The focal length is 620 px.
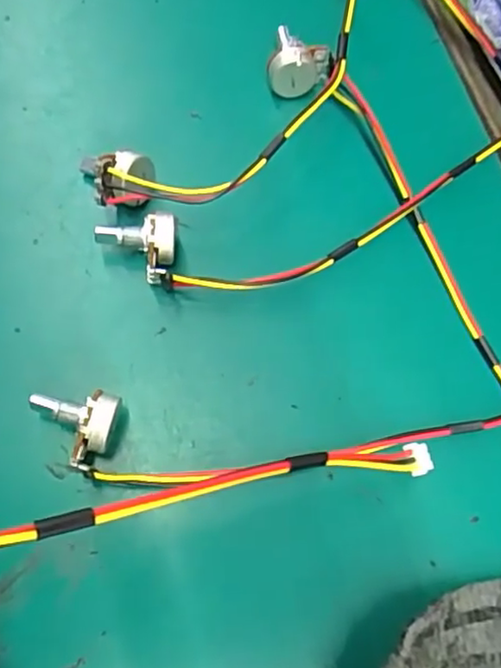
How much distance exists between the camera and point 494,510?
18.2cm

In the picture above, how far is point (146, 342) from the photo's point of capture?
19.2 centimetres

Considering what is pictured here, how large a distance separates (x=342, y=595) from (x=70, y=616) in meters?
0.074

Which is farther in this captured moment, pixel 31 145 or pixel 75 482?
pixel 31 145

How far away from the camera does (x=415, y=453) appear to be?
0.517 feet

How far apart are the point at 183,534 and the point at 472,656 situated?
3.21 inches

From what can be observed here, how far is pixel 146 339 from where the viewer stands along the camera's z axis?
7.57 inches

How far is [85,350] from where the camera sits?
0.623 feet

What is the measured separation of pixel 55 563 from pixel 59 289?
8.2 cm

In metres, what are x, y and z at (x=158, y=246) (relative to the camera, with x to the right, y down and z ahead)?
(-0.028, -0.026, 0.187)

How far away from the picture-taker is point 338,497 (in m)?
0.181

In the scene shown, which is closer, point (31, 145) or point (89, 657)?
point (89, 657)

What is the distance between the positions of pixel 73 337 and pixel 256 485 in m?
0.071

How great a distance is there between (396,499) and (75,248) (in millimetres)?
125

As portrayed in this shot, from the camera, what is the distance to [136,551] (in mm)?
173

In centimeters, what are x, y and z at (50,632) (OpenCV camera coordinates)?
(-5.3, 7.9, 16.4)

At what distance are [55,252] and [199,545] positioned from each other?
0.101m

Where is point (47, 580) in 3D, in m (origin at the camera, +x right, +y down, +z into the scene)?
(-0.055, 0.067, 0.168)

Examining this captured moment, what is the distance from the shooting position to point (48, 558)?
0.170m

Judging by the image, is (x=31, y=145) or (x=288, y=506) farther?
(x=31, y=145)

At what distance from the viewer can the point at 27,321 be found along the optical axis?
19.1 centimetres
